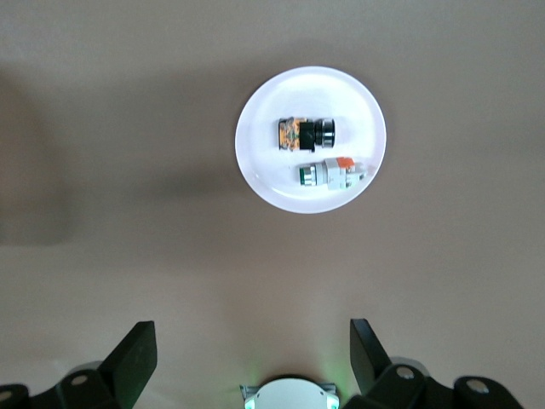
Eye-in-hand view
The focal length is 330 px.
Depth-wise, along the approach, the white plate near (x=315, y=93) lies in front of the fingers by 24.7 cm.
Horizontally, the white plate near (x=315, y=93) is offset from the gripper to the right.
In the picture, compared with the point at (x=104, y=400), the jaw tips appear higher.
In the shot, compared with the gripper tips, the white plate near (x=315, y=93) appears higher.
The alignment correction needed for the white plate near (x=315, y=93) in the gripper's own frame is 6.2 cm right and 16.6 cm up.
